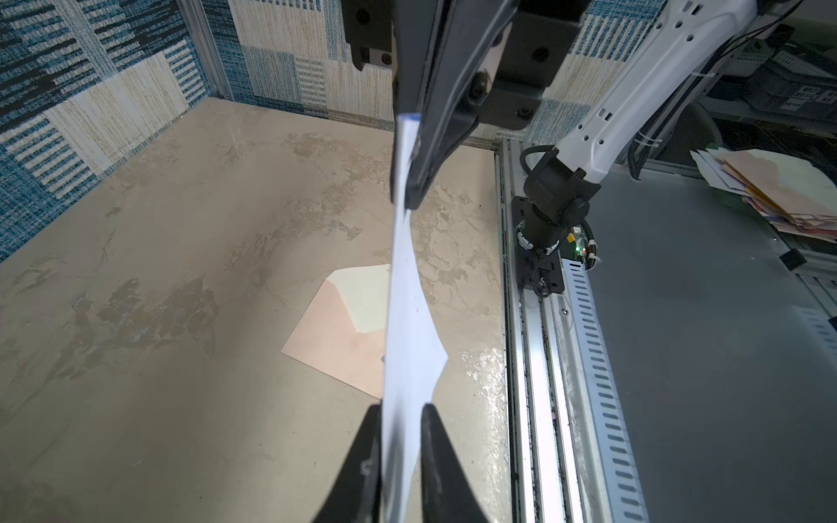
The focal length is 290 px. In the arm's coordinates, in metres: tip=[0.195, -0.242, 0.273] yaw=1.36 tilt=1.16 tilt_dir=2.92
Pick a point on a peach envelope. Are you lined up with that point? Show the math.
Peach envelope: pixel (334, 334)
Where the gripper would land if lowered vertically: (399, 422)
Offset right in the image ≈ -0.075 m
Offset up in the image ≈ 0.149 m
Image right, in the arm's axes = (cos(yaw), sin(yaw)) = (cos(1.36), sin(1.36)) = (0.209, 0.978)
Image up, in the arm's axes = (-sin(yaw), cos(yaw)) = (-0.978, 0.209)
Move = offset right × image right + offset up × image up = -0.075 × (0.209, 0.978) + 0.149 × (-0.978, 0.209) = (-0.161, -0.042) m
New position = tip + move = (0.195, -0.242) + (-0.161, -0.042) = (0.034, -0.284) m
Distance to move = √((-0.161)² + (-0.042)²) = 0.166 m
Lined up (within 0.02 m)? 0.166 ≥ 0.02, so no
